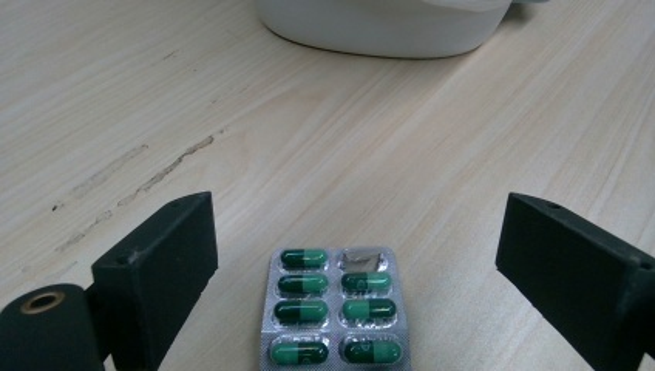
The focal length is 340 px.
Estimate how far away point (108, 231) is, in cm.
16.5
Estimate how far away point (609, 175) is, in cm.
18.0
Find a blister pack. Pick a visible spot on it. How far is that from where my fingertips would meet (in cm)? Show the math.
Where the fingertips would meet: at (356, 207), depth ~ 11.4 cm
Blister pack: at (335, 317), depth ~ 13.6 cm
Ahead = object depth - fingertip depth = 13.6 - 11.4 = 2.2 cm
Right of the fingertips ~ -0.6 cm
Down from the fingertips ~ 4.6 cm
Straight-line distance = sqrt(ahead**2 + right**2 + down**2) = sqrt(2.2**2 + (-0.6)**2 + 4.6**2) = 5.1 cm
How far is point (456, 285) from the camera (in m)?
0.152
